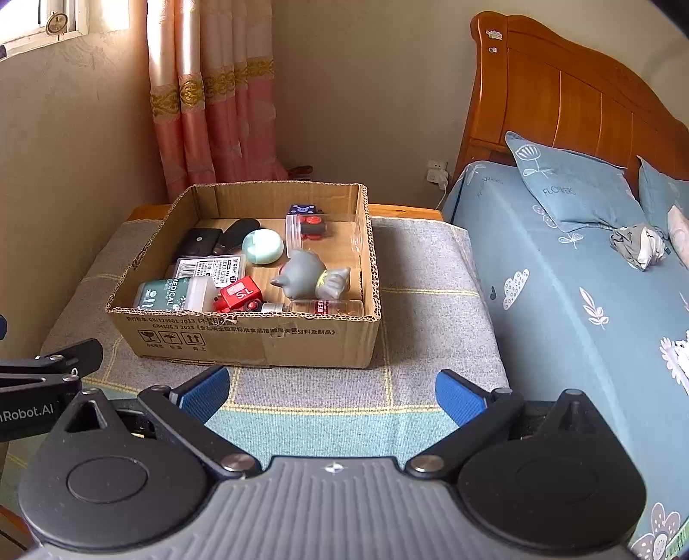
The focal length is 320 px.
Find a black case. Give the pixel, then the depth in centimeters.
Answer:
(198, 242), 39.7 centimeters

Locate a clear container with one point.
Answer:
(302, 231)

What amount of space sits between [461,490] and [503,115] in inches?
49.21

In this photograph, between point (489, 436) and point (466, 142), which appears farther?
point (466, 142)

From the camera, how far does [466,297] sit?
1.270ft

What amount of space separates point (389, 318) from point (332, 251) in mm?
120

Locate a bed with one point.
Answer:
(560,276)

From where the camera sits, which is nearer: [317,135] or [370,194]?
[317,135]

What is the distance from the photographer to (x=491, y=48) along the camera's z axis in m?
0.776

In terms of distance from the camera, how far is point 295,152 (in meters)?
1.221

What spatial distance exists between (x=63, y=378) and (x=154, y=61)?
0.593m

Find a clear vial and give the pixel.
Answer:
(319,307)

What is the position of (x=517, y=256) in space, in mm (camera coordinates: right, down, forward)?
(483, -103, 738)

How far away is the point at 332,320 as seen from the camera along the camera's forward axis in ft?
0.829

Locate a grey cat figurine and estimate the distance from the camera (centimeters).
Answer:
[308,276], 31.6 centimeters

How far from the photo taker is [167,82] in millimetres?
438

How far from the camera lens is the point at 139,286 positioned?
0.297 m

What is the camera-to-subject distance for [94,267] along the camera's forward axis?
1.277 feet

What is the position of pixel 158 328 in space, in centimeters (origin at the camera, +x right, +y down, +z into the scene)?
(-15.9, 3.0, 26.1)

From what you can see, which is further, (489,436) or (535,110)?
(535,110)

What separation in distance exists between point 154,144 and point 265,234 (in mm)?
438

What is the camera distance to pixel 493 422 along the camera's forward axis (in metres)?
0.071

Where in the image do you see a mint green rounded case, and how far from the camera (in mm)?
[263, 246], 381 mm
